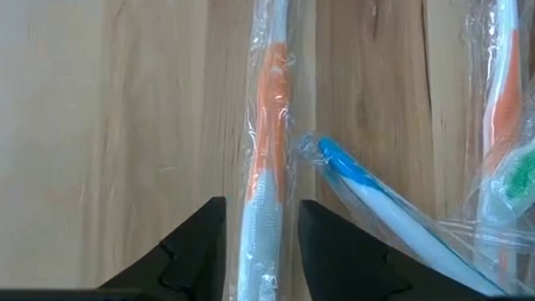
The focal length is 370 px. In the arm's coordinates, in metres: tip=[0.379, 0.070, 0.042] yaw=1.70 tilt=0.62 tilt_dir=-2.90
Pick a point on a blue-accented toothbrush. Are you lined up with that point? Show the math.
Blue-accented toothbrush: at (362, 183)
Going straight down, the gripper lands at: (265, 227)
Offset right in the image ~ 0.034 m
Offset up in the image ~ 0.015 m
Image right, in the arm's axes = (cos(yaw), sin(yaw)) = (cos(1.70), sin(1.70)) = (-0.129, 0.992)
Image up, in the arm's axes = (-sin(yaw), cos(yaw)) = (-0.992, -0.129)
Move = offset right * image right + offset up * image up = 0.034 * (-0.129, 0.992) + 0.015 * (-0.992, -0.129) = (-0.019, 0.032) m
New position = tip + move = (0.379, 0.070) + (-0.019, 0.032) = (0.360, 0.102) m
Distance to move = sqrt((-0.019)**2 + 0.032**2) = 0.037 m
Lined up (within 0.02 m)? 0.037 >= 0.02, so no
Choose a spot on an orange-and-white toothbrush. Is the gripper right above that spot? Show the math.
Orange-and-white toothbrush: at (260, 235)
Going straight down, the gripper lands at: (265, 227)
Offset right in the image ~ -0.001 m
Offset up in the image ~ -0.003 m
Image right, in the arm's axes = (cos(yaw), sin(yaw)) = (cos(1.70), sin(1.70)) = (-0.129, 0.992)
Image up, in the arm's axes = (-sin(yaw), cos(yaw)) = (-0.992, -0.129)
Move = offset right * image right + offset up * image up = -0.001 * (-0.129, 0.992) + (-0.003) * (-0.992, -0.129) = (0.003, -0.001) m
New position = tip + move = (0.379, 0.070) + (0.003, -0.001) = (0.382, 0.069) m
Distance to move = sqrt(0.003**2 + (-0.001)**2) = 0.003 m
Lined up (within 0.02 m)? 0.003 < 0.02, so yes
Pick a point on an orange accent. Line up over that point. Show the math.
Orange accent: at (273, 86)
Going straight down, the gripper lands at: (265, 227)
Offset right in the image ~ 0.005 m
Offset up in the image ~ 0.053 m
Image right, in the arm's axes = (cos(yaw), sin(yaw)) = (cos(1.70), sin(1.70)) = (-0.129, 0.992)
Image up, in the arm's axes = (-sin(yaw), cos(yaw)) = (-0.992, -0.129)
Move = offset right * image right + offset up * image up = 0.005 * (-0.129, 0.992) + 0.053 * (-0.992, -0.129) = (-0.053, -0.002) m
New position = tip + move = (0.379, 0.070) + (-0.053, -0.002) = (0.326, 0.068) m
Distance to move = sqrt((-0.053)**2 + (-0.002)**2) = 0.053 m
Lined up before the move (within 0.02 m)? 0.053 >= 0.02, so no
